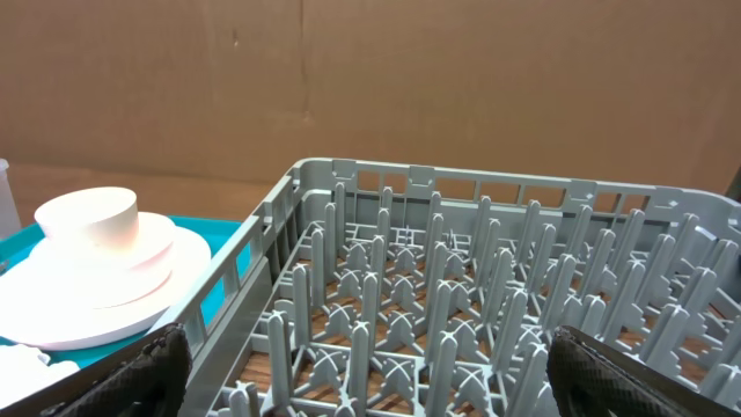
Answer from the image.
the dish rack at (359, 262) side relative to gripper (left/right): left
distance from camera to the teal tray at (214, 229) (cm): 48
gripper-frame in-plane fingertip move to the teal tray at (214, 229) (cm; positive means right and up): [-20, -15]
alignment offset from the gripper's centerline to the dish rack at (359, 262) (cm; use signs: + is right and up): [-1, -15]
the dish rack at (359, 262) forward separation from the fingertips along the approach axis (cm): 28
